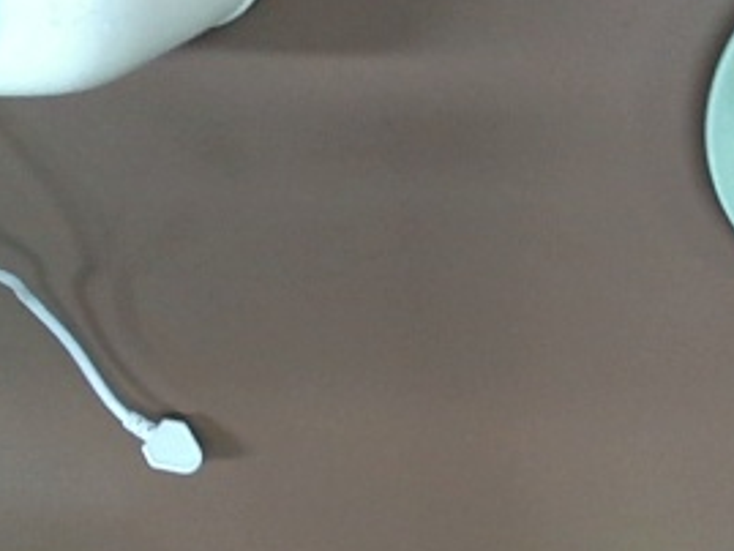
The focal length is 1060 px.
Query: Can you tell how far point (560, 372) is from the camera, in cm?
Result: 61.1 cm
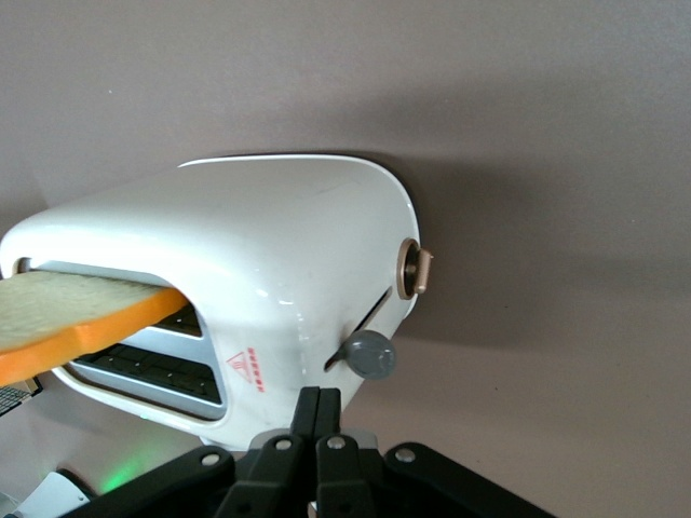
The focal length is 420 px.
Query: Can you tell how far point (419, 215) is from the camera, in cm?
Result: 29.5 cm
